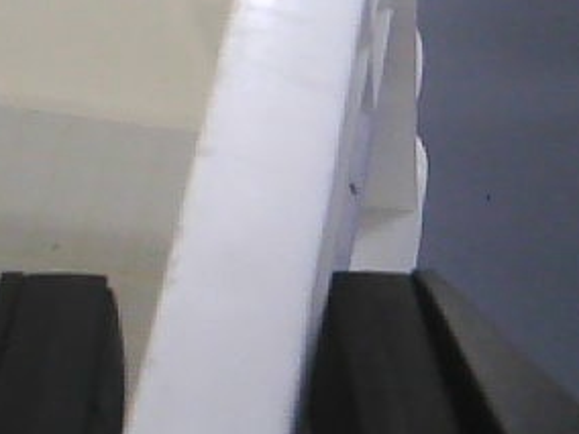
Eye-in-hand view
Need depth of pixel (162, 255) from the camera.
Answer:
Roughly 36.7 cm.
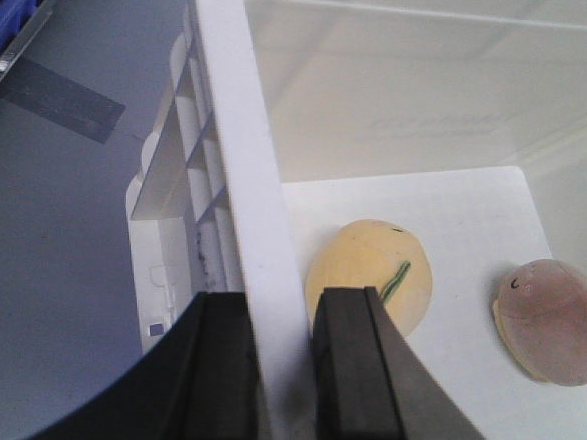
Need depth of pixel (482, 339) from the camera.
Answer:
Roughly 39.5 cm.
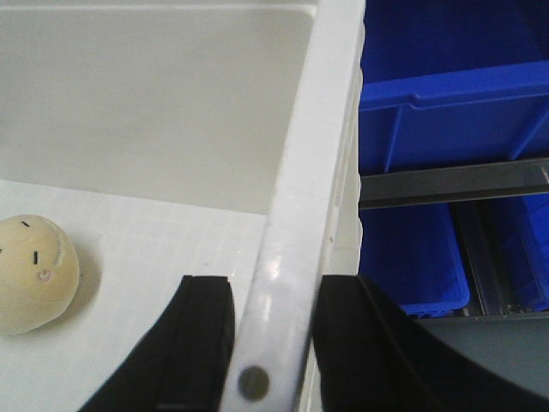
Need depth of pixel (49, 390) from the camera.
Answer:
Roughly 31.7 cm.
